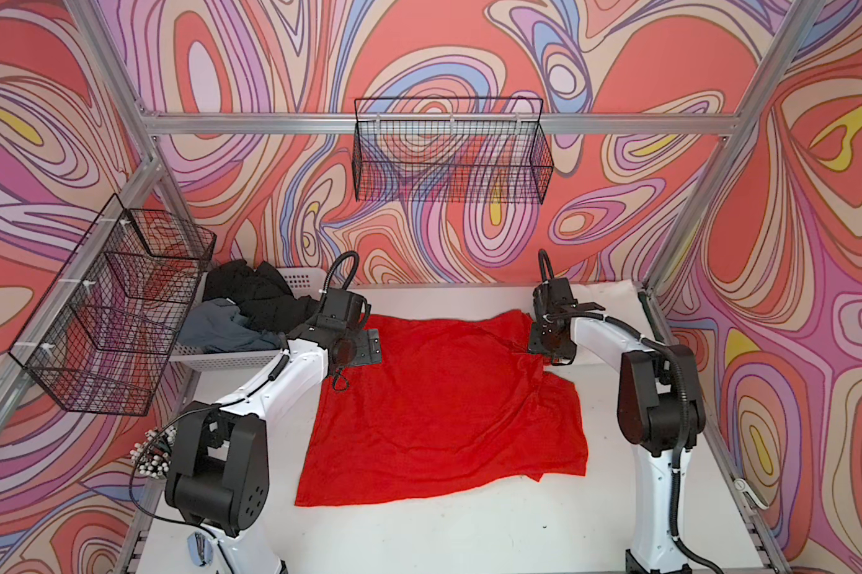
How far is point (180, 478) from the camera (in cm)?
49.0
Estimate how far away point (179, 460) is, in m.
0.487
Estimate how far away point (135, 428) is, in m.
0.908
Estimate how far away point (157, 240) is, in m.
1.006
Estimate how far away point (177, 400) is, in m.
1.067
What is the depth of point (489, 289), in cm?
127.7
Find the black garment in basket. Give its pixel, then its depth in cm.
(263, 295), 107.9 cm
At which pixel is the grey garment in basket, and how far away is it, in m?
(216, 326), 1.010 m
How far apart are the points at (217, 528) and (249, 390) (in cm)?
15.6
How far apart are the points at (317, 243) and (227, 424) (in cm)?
75.7
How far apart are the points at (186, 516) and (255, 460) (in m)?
0.105
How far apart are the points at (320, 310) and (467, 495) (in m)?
0.457
